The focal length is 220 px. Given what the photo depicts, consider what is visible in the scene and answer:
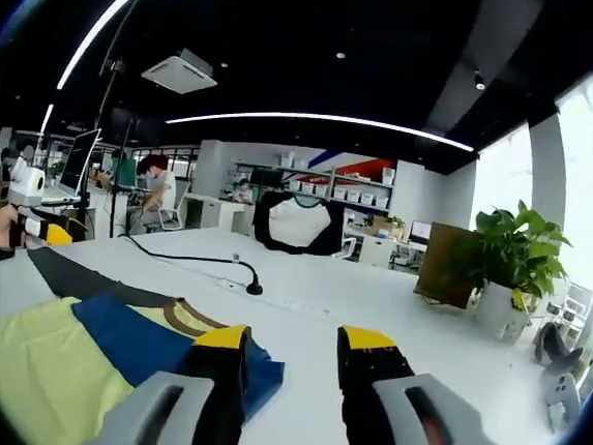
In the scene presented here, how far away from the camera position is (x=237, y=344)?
3.24 inches

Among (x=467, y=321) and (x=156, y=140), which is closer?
(x=467, y=321)

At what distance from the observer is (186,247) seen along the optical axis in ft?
2.188

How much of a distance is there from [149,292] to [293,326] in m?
0.278

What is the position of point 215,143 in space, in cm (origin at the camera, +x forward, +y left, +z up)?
(591.7, 240.0, 238.2)

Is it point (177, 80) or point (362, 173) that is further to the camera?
point (362, 173)

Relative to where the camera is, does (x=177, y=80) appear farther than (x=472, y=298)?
Yes

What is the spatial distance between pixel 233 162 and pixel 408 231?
16.051 feet

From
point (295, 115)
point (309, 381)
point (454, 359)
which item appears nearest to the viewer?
point (309, 381)

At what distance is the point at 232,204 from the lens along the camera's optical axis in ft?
12.082

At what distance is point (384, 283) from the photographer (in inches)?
28.13

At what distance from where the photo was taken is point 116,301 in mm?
255

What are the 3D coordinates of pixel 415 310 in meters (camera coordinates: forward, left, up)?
(0.494, -0.324, -0.237)

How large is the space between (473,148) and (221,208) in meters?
4.539

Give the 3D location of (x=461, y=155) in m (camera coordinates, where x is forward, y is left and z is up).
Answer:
(3.423, -3.405, 1.413)

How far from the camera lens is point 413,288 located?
69.9 centimetres

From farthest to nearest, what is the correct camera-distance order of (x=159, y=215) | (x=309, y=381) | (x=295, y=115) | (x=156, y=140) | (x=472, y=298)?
(x=295, y=115) > (x=159, y=215) > (x=156, y=140) > (x=472, y=298) > (x=309, y=381)

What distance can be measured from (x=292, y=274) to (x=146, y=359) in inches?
19.78

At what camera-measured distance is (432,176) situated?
448.6 centimetres

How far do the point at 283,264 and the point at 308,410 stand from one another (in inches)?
22.38

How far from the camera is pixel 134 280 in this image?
348 mm

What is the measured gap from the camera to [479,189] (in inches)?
110.68

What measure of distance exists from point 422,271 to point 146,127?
234.6 cm
